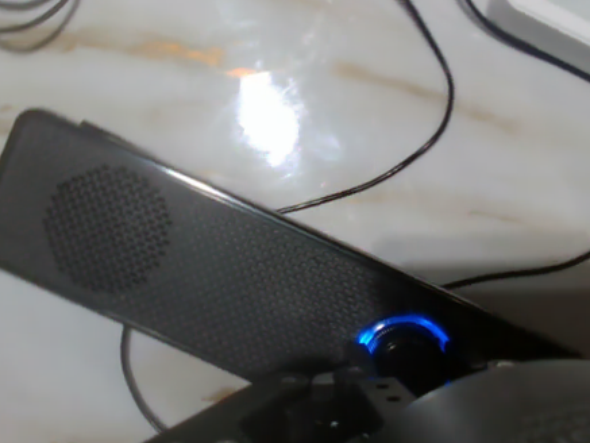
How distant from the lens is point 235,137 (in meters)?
0.271

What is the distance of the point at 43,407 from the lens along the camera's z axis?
0.281m

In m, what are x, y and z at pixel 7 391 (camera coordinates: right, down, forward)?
(-0.131, 0.077, 0.281)

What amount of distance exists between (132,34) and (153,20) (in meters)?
0.011

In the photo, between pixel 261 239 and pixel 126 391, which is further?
pixel 126 391

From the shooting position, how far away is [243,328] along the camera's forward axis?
0.254 m

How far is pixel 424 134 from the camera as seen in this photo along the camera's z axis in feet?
0.873

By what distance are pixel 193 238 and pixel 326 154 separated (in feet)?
0.224

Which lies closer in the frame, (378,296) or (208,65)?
(378,296)

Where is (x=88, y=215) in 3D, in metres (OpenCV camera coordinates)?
(-0.086, -0.003, 0.257)

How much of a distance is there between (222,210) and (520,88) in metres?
0.138

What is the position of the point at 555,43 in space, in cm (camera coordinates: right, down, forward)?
(10.5, -7.2, 24.6)

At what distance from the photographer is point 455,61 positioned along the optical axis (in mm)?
264

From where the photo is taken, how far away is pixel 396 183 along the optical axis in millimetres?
268

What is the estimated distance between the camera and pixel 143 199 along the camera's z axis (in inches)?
10.05

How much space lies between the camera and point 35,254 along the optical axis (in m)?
0.261

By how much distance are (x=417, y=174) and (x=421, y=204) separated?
0.52 inches

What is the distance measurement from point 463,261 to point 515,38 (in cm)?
9.8

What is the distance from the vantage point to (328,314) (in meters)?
0.250

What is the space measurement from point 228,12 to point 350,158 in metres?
0.083
